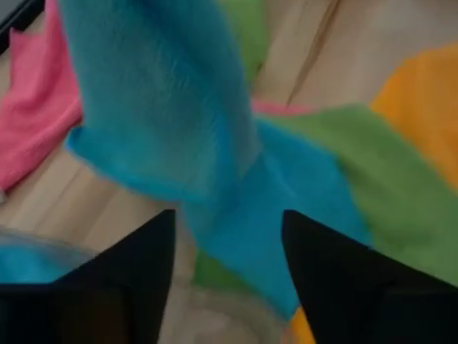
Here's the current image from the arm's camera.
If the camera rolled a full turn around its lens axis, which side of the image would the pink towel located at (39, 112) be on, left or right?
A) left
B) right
A

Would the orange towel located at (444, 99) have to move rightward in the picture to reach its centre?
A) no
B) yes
A

